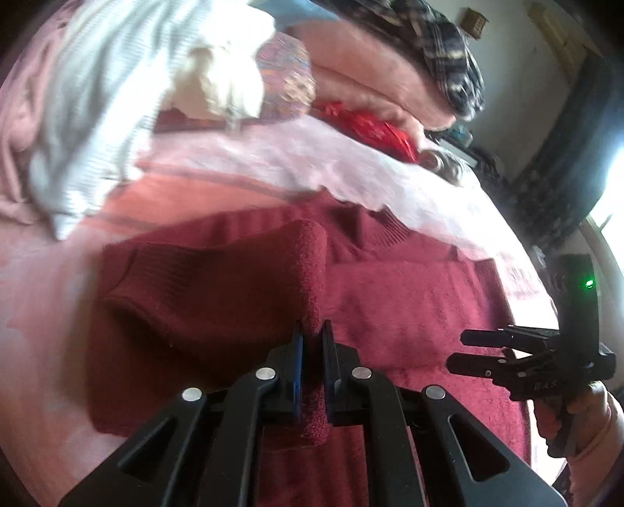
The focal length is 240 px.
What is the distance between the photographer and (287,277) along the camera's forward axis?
0.434ft

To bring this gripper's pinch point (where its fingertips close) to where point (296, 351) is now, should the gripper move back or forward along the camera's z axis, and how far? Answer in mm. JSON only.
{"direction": "back", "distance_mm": 41}

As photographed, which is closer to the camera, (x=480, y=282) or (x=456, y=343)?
(x=456, y=343)

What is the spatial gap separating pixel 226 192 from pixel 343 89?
54.1 cm

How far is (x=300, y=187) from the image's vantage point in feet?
1.094

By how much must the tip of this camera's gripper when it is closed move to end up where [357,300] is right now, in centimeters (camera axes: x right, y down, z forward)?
(4.6, 0.1, 10.4)

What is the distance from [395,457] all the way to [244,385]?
49mm

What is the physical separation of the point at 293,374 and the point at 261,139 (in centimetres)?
43.0

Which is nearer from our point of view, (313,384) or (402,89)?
(313,384)

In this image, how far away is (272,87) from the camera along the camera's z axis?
0.298 metres

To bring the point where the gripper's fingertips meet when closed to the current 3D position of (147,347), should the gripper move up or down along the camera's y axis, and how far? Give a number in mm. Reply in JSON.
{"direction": "down", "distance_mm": 25}

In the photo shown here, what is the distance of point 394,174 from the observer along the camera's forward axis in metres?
0.485

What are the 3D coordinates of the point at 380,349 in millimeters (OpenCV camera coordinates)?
(66, 79, 211)

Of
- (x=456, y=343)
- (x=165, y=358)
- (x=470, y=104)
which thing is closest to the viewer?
(x=165, y=358)

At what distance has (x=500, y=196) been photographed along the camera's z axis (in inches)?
66.33

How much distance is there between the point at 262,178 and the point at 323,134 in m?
0.273

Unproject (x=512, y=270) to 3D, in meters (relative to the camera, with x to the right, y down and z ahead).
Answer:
(0.501, 0.013, 0.440)

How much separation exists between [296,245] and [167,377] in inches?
5.09

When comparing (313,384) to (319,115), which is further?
(319,115)

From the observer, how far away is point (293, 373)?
0.076 m

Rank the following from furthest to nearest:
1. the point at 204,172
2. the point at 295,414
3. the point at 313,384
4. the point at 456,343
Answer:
the point at 204,172, the point at 456,343, the point at 313,384, the point at 295,414

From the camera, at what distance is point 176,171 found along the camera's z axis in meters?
0.280

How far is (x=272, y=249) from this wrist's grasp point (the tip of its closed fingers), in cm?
5.3

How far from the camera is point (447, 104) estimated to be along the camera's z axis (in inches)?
20.93

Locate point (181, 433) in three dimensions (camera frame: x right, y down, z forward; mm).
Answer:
(-35, 45, 46)

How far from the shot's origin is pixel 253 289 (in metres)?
0.135

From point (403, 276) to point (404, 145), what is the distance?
45.7cm
